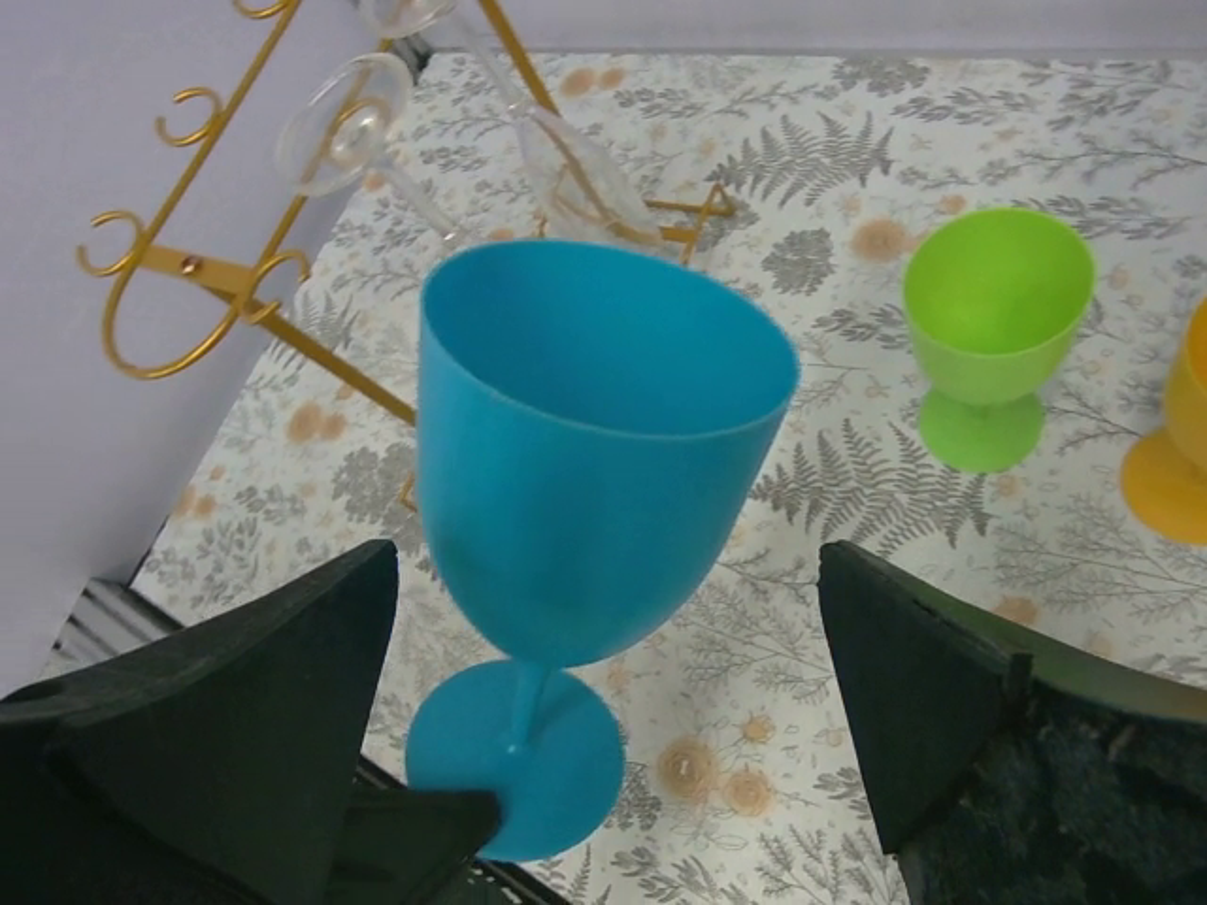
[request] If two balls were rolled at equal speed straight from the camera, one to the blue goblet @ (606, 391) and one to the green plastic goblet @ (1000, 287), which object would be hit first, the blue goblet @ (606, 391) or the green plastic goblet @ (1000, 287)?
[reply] the blue goblet
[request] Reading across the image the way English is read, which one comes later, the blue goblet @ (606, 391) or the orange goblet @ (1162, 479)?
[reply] the orange goblet
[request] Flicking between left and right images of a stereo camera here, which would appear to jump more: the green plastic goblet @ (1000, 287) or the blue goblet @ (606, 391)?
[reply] the blue goblet
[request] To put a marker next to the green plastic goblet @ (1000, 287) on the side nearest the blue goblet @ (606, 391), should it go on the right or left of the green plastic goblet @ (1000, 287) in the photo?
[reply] left
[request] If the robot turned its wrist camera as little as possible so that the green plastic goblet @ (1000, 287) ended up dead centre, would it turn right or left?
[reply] right
